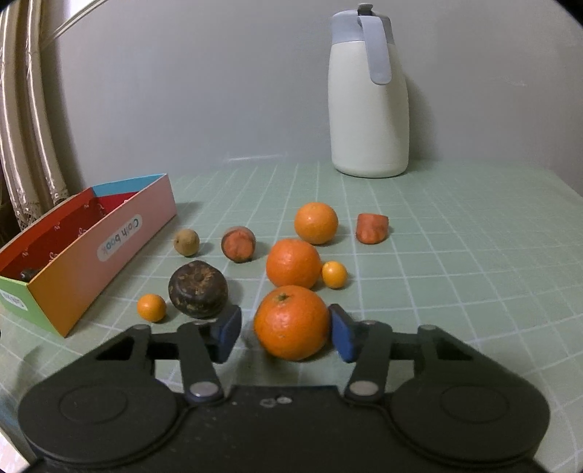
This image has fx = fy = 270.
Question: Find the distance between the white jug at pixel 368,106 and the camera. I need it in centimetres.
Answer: 32.5cm

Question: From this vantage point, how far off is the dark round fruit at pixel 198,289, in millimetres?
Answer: 173mm

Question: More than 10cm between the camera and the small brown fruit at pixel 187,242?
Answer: yes

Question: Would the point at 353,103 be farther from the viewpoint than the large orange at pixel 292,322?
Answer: yes

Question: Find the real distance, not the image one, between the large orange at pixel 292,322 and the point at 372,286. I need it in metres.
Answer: 0.086m

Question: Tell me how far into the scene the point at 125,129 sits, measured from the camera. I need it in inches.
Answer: 21.1in

